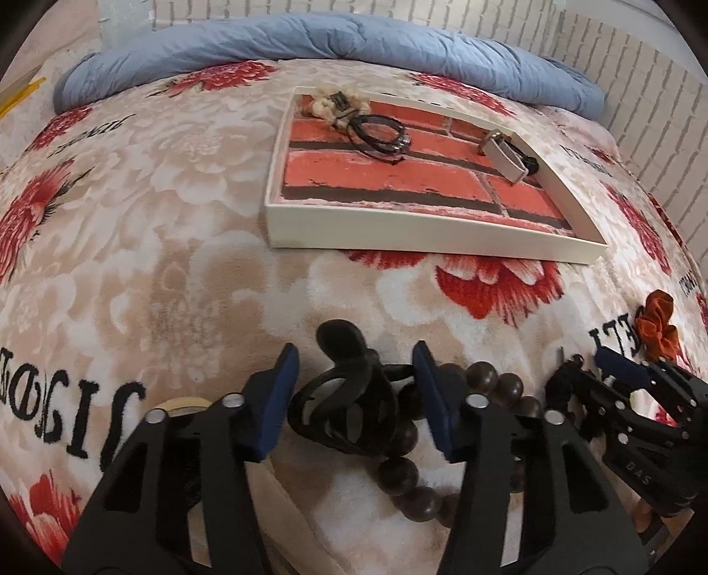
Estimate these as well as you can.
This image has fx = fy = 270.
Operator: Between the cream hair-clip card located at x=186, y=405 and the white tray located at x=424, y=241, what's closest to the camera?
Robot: The cream hair-clip card.
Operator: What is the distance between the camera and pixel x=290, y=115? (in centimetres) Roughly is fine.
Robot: About 23 cm.
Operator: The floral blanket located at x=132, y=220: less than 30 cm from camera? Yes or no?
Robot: Yes.
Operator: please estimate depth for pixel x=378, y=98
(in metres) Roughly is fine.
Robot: About 0.29 m.
